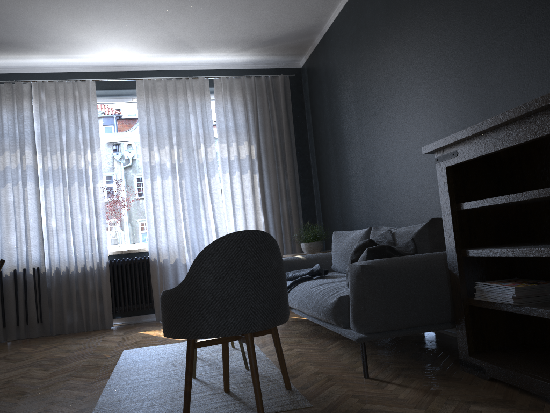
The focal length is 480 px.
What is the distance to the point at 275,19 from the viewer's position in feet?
15.9

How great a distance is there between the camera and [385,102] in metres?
3.93

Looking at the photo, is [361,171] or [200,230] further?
[200,230]

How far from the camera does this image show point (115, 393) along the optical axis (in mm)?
2627

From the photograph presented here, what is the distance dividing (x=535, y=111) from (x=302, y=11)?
3.44 meters

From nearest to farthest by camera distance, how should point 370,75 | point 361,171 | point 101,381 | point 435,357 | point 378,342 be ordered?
1. point 435,357
2. point 101,381
3. point 378,342
4. point 370,75
5. point 361,171

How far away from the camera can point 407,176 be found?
3670 millimetres

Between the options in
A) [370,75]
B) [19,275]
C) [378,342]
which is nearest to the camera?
[378,342]

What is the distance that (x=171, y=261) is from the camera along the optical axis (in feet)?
17.6

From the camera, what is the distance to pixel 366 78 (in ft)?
13.9

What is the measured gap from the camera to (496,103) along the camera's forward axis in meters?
2.63

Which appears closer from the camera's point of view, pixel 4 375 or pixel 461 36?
pixel 461 36

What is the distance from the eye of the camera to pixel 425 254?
262 centimetres

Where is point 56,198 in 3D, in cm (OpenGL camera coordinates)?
(-237, 17, -517)

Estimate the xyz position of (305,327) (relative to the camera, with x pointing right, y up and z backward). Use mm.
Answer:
(260, -971, -4073)

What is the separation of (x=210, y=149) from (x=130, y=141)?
1044mm

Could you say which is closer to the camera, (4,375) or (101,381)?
(101,381)

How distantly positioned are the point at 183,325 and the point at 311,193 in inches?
159

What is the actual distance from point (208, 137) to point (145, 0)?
5.59ft

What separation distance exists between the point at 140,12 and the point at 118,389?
11.1 ft

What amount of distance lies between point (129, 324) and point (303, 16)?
3.83 meters

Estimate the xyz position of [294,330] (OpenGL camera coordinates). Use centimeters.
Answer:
(16, -98, -400)

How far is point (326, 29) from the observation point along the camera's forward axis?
5.10 metres
